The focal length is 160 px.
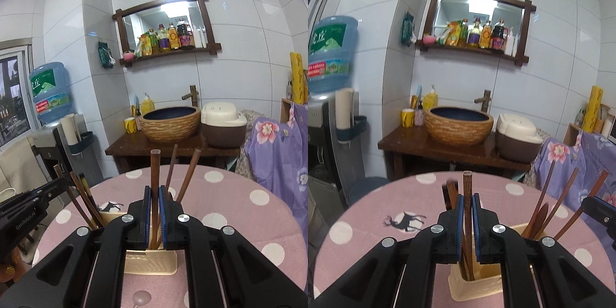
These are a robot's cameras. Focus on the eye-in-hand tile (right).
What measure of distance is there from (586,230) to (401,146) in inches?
33.55

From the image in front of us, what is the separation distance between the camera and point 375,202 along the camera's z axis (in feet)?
1.285

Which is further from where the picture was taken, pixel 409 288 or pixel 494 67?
pixel 494 67

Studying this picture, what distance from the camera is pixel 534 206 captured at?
18.39 inches

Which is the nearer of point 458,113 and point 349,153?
point 349,153

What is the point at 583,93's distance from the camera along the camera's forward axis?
962mm

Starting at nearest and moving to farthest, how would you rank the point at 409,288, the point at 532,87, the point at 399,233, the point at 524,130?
the point at 409,288 < the point at 399,233 < the point at 524,130 < the point at 532,87

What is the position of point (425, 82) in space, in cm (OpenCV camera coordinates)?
(-26.0, -50.3, 102.9)

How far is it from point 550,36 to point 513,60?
40.6 cm

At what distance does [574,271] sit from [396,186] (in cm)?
50.5

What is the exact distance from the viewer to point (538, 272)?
0.168 ft

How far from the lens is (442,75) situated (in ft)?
3.294

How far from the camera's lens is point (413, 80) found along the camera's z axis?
1021 mm

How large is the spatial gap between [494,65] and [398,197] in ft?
3.261

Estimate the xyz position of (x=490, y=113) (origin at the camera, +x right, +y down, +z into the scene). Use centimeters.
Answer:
(20.8, -29.3, 111.2)

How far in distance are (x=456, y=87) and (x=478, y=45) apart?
1.106 feet

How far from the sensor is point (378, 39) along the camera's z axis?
0.556 metres

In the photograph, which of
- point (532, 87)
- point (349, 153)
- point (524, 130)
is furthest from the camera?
point (532, 87)

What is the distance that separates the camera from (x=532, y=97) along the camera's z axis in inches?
40.77

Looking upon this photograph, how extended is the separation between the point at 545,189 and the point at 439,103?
101.6 cm

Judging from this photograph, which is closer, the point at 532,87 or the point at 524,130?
the point at 524,130

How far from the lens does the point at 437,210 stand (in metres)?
0.412

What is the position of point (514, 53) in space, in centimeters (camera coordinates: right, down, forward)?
(33.8, -66.6, 85.1)
